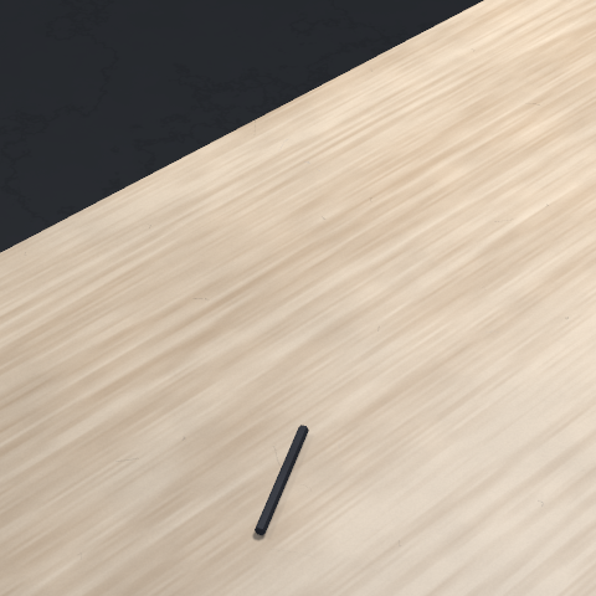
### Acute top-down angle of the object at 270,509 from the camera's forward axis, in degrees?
approximately 15°

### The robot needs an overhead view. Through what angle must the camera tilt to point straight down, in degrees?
approximately 49°

